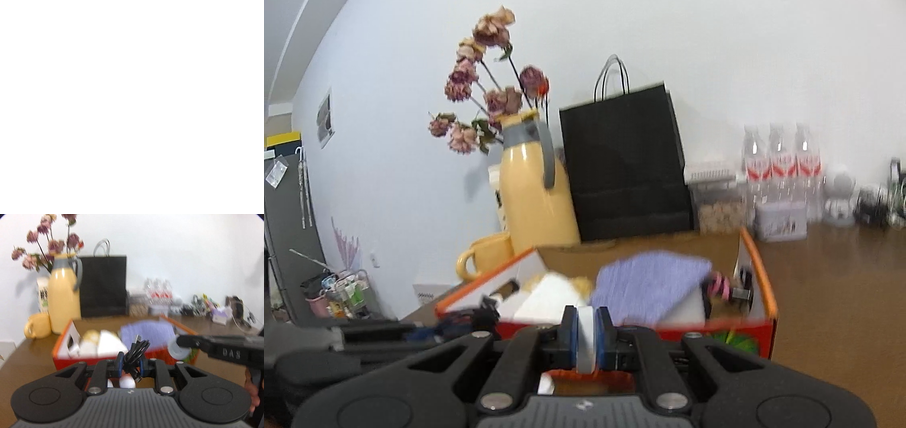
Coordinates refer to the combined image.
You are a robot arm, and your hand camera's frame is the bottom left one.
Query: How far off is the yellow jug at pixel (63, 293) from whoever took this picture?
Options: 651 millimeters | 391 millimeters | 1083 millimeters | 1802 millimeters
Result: 391 millimeters
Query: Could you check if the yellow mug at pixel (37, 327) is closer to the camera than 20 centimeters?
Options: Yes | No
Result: No
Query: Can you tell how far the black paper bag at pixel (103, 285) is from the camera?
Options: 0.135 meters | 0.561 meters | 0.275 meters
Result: 0.561 meters
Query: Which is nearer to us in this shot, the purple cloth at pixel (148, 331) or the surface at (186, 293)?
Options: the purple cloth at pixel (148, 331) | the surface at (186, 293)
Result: the purple cloth at pixel (148, 331)
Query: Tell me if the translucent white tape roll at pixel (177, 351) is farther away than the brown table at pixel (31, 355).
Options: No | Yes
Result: No
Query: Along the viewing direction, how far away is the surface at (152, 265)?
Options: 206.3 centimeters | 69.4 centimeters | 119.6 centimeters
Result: 69.4 centimeters
